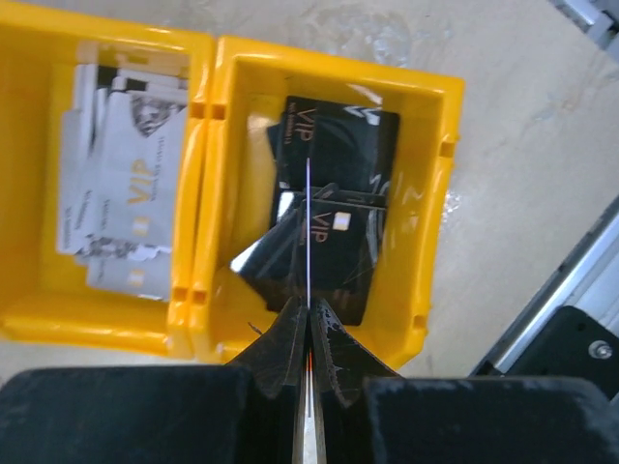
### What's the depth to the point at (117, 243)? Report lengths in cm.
I'd say 25.6 cm.

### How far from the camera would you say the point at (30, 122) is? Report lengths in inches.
Somewhere near 9.5 in.

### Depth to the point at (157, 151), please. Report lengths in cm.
It's 24.9 cm away.

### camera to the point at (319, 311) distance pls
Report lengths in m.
About 0.124 m from the camera.

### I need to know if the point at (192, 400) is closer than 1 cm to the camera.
Nope.

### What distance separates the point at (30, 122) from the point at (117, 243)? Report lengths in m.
Straight line: 0.083 m.

